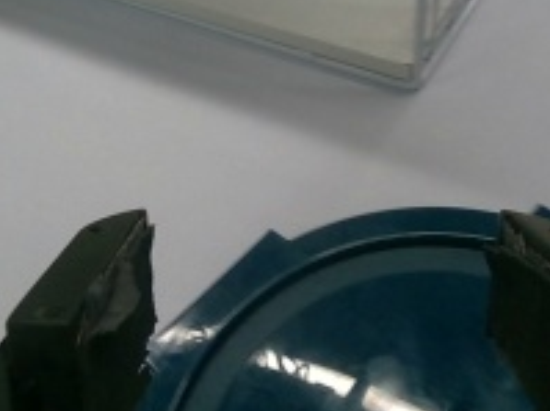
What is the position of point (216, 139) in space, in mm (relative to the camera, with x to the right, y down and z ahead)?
(-27, -31, 285)

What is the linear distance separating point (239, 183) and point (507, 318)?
18.3 centimetres

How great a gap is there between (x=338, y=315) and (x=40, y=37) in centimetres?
28.3

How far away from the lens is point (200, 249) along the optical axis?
0.251m

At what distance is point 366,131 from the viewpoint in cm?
27.4

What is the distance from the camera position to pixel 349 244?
0.162 meters

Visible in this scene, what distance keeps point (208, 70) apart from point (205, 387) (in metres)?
0.203

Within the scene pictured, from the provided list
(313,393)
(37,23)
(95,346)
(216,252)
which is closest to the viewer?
(95,346)

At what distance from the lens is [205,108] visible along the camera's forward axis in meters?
0.298

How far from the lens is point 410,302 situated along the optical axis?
0.152m

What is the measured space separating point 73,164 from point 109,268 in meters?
0.224

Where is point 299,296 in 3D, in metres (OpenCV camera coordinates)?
(0.007, 0.024, 0.157)

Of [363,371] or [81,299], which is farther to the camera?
[363,371]

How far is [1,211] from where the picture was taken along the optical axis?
280 millimetres

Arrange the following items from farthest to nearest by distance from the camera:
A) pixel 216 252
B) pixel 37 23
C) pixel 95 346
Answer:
1. pixel 37 23
2. pixel 216 252
3. pixel 95 346

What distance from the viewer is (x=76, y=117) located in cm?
30.9

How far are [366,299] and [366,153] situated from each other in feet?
0.403

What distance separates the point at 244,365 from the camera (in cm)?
14.9

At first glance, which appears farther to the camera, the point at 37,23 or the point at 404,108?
the point at 37,23

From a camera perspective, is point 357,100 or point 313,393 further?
point 357,100

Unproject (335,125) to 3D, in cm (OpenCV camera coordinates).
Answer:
(2.8, -3.7, 27.8)

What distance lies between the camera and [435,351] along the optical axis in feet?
0.474

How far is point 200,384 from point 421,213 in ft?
0.244
